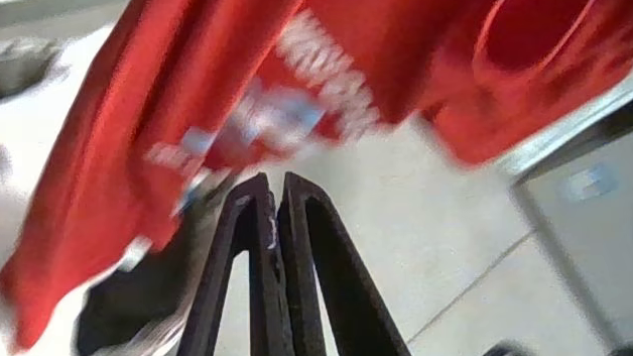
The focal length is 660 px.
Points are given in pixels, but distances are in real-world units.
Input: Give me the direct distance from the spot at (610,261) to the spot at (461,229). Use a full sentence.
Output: The straight-line distance between the spot at (610,261) and the spot at (461,229) is 369 mm.
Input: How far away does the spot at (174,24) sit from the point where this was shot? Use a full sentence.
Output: From the viewpoint of this photo, the spot at (174,24) is 378 mm away.
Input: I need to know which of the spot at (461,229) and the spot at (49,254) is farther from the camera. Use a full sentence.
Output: For the spot at (461,229) versus the spot at (49,254), the deeper object is the spot at (461,229).
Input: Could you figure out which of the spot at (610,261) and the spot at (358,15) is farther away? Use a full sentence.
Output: When the spot at (610,261) and the spot at (358,15) are compared by camera distance, the farther is the spot at (610,261).
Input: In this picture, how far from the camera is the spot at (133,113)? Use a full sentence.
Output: The camera sees the spot at (133,113) at a depth of 429 mm.
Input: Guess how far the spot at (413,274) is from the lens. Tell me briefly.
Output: The depth at the spot at (413,274) is 1392 mm.
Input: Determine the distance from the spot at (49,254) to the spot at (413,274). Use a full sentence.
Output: Going straight from the spot at (49,254) to the spot at (413,274) covers 1005 mm.
